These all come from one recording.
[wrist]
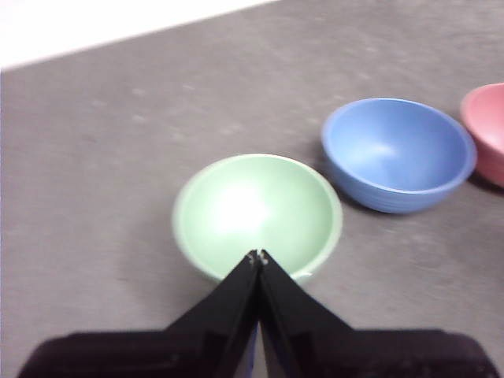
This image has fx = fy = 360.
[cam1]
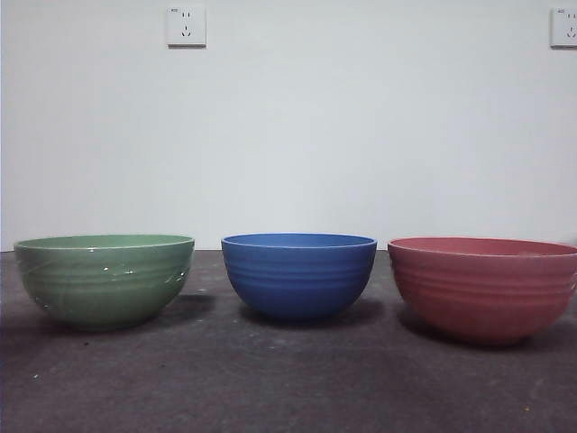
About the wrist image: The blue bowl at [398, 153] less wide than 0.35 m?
Yes
